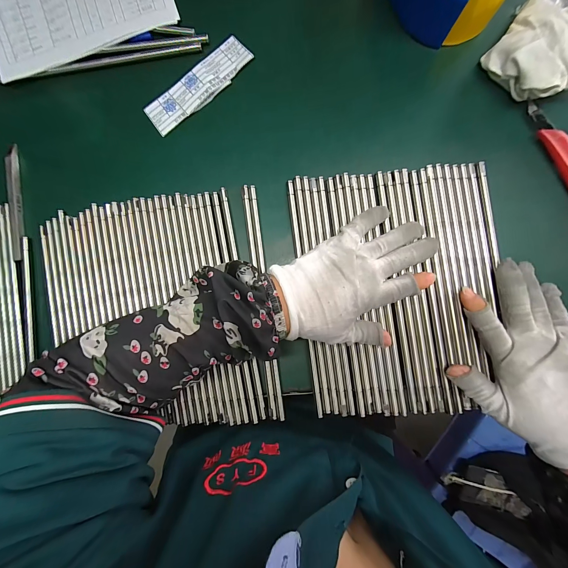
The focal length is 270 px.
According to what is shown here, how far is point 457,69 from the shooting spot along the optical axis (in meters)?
0.280

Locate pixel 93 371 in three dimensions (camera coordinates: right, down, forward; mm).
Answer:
(-131, 60, 182)

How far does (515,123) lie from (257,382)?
37.4cm

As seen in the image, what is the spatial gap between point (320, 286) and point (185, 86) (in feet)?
0.891

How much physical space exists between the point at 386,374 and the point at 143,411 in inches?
8.75

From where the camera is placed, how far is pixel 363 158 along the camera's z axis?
27.9 centimetres

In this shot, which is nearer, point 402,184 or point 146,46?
point 402,184

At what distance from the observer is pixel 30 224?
1.007ft

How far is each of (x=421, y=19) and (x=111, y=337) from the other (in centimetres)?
41.2

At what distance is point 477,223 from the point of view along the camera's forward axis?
26.6cm

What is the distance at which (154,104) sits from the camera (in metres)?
0.300

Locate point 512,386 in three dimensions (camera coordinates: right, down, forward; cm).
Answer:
(20.0, 9.0, 23.2)

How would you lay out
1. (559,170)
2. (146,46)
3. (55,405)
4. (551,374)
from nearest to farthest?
(55,405) → (551,374) → (559,170) → (146,46)

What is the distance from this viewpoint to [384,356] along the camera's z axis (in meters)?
0.267

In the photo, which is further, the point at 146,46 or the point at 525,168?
the point at 146,46

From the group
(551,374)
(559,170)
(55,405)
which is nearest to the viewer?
(55,405)

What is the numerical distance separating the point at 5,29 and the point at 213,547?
539 mm

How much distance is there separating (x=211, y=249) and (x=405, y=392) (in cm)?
24.7

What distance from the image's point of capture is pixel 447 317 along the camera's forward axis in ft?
0.868

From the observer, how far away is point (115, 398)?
7.31 inches

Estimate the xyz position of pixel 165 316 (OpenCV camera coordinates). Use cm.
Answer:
(-9.3, 2.5, 20.8)

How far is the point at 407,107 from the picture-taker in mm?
280
